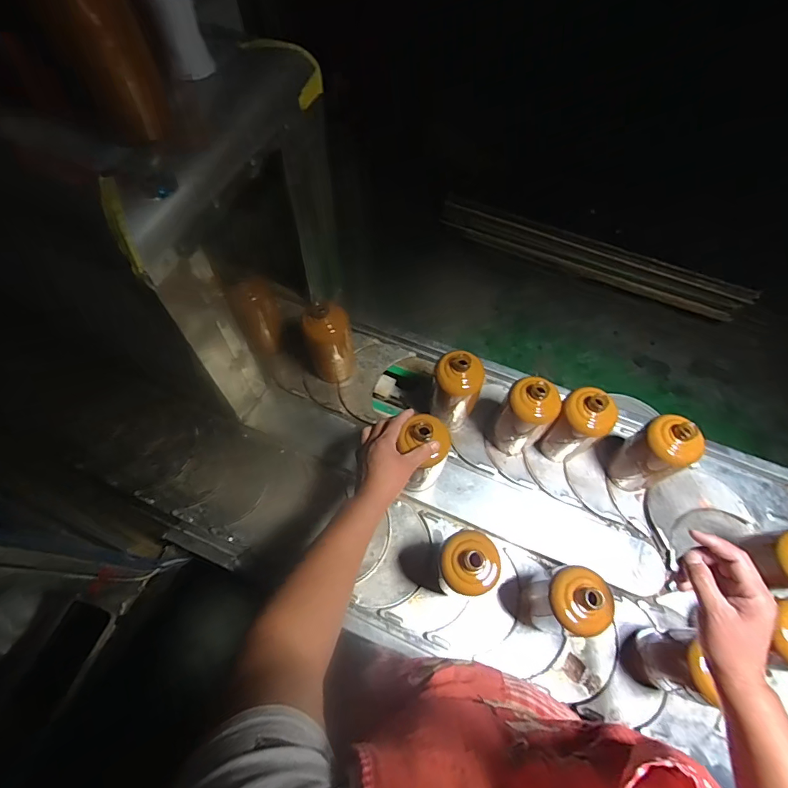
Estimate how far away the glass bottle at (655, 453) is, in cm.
71.7
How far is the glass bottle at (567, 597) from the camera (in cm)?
60.5
